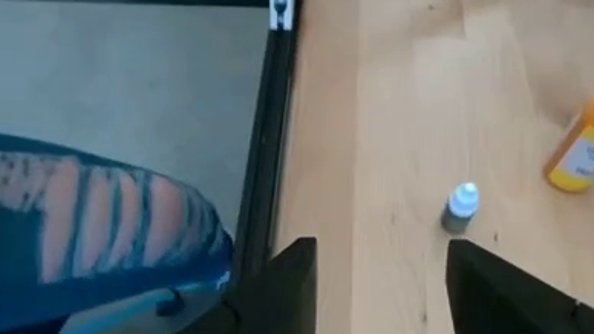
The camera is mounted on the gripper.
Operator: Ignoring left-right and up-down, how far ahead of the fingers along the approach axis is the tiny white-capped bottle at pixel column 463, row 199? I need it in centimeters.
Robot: 19 centimeters
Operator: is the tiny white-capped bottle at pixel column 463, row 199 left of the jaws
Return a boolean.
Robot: False
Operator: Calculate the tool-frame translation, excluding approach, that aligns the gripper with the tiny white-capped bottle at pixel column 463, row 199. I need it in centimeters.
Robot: 6 centimeters right, 6 centimeters down
